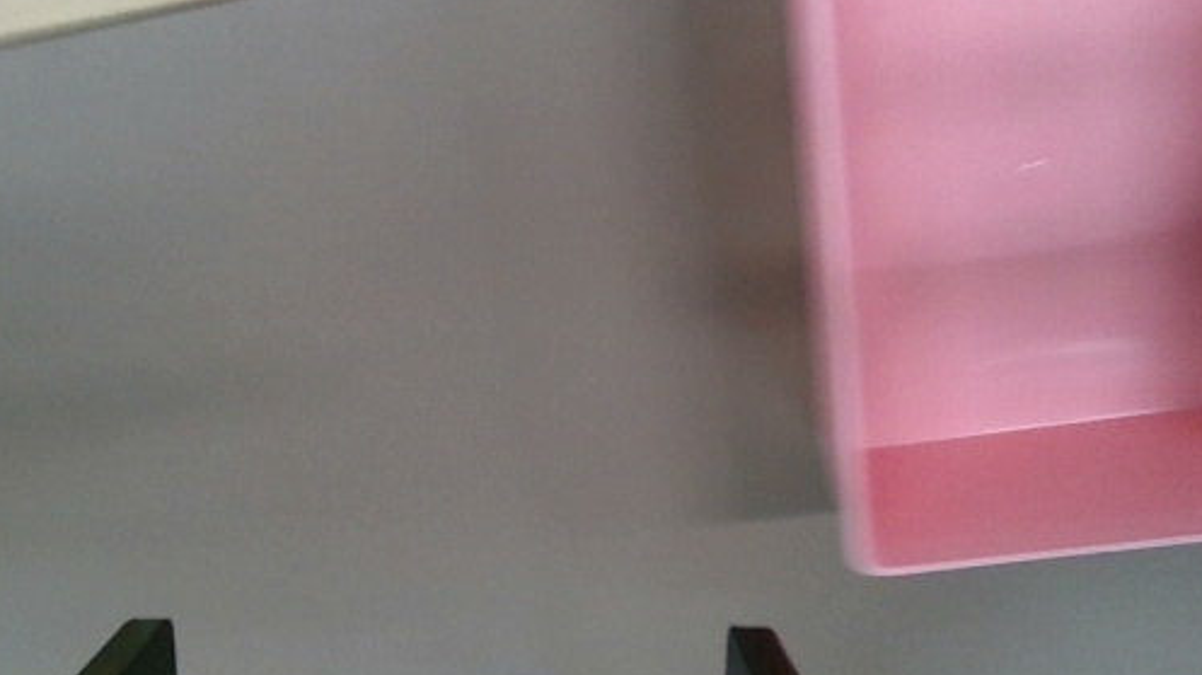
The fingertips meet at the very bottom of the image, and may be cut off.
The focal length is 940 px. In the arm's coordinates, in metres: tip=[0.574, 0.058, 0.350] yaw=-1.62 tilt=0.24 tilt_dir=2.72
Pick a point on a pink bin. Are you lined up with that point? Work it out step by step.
Pink bin: at (1038, 8)
Going straight down, the gripper lands at: (552, 193)
Gap right in the picture ≈ 0.231 m
Gap up in the picture ≈ 0.091 m
Picture right, in the arm's axes = (cos(yaw), sin(yaw)) = (cos(-1.62), sin(-1.62)) = (-0.049, -0.999)
Picture up, in the arm's axes = (-sin(yaw), cos(yaw)) = (0.999, -0.049)
Move = gap right · picture right + gap up · picture up = 0.231 · (-0.049, -0.999) + 0.091 · (0.999, -0.049) = (0.080, -0.235) m
New position = tip + move = (0.574, 0.058) + (0.080, -0.235) = (0.654, -0.177) m
Distance to move = √(0.080² + (-0.235)²) = 0.248 m
Lined up (within 0.02 m)? 0.248 ≥ 0.02, so no
